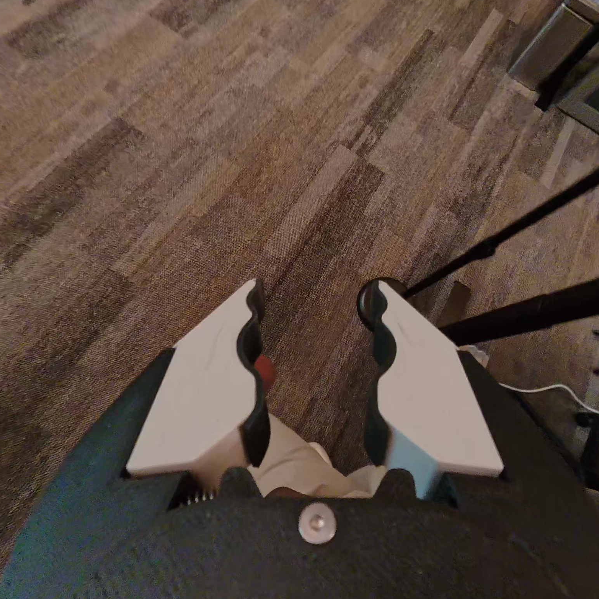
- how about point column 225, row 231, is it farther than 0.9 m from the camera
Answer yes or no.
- yes
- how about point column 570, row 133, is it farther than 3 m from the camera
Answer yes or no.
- no
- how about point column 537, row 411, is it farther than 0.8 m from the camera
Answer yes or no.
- yes
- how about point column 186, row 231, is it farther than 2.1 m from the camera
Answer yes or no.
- no
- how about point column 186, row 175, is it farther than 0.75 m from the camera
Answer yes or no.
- yes
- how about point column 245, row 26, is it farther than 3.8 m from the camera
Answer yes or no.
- no
